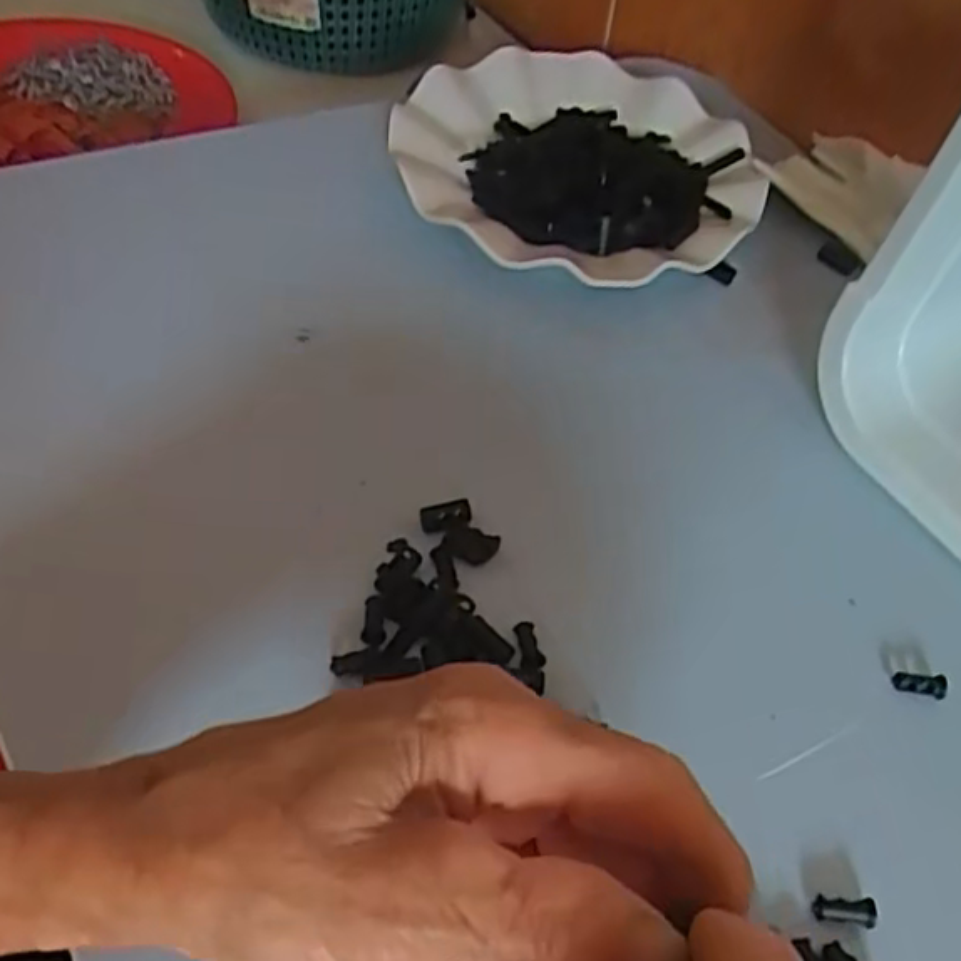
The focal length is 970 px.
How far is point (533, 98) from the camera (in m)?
0.467
